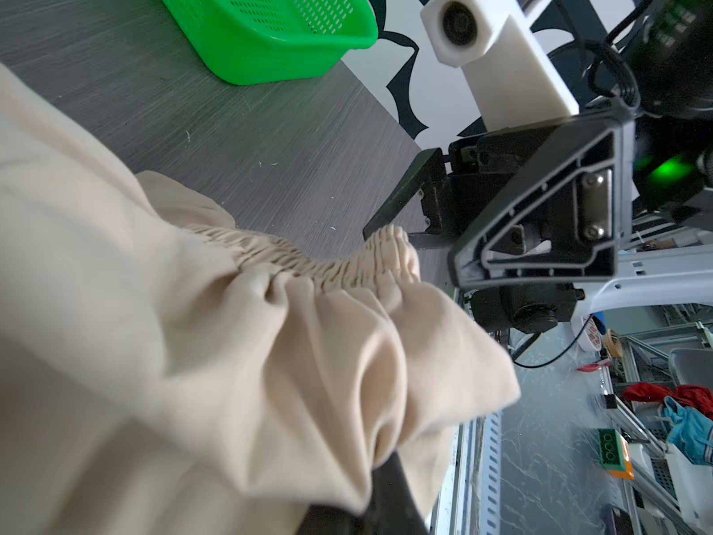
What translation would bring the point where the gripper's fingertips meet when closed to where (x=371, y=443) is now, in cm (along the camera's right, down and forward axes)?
(0.4, -0.9, -2.4)

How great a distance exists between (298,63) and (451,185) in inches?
11.43

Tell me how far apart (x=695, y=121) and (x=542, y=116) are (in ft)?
0.362

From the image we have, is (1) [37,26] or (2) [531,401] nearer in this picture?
(1) [37,26]

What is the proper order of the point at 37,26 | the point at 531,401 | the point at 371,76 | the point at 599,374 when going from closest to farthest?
the point at 37,26, the point at 531,401, the point at 371,76, the point at 599,374

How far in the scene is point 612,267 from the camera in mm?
131

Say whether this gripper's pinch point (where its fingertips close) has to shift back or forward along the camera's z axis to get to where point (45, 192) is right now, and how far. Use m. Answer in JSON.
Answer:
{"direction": "back", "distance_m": 0.025}

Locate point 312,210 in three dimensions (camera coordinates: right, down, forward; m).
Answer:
(-0.052, -0.065, 0.360)

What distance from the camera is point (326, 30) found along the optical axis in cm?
44.6

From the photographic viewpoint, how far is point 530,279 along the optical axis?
13.4cm

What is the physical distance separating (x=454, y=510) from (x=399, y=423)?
14.06 inches

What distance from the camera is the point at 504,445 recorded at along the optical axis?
432 millimetres

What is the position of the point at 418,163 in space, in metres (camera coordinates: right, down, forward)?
(0.039, -0.062, 0.187)

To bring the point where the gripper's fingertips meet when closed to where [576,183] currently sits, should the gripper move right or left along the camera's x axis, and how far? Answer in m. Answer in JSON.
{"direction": "right", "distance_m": 0.092}

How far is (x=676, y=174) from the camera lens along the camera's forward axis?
18.9 cm

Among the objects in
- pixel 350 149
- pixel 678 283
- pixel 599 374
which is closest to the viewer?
pixel 678 283

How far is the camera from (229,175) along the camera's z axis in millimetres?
307

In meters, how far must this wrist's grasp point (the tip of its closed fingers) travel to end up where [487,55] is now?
0.172

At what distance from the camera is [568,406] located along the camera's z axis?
0.586 meters

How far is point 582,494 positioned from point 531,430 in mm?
155

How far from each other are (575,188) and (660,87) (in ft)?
0.316

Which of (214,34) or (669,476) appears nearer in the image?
(214,34)

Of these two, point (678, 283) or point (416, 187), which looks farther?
point (678, 283)

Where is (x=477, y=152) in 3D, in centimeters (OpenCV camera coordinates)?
(7.2, -6.4, 17.6)

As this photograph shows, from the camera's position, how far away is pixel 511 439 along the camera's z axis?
1.458 ft

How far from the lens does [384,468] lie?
7.0cm

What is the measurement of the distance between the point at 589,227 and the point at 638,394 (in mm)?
1538
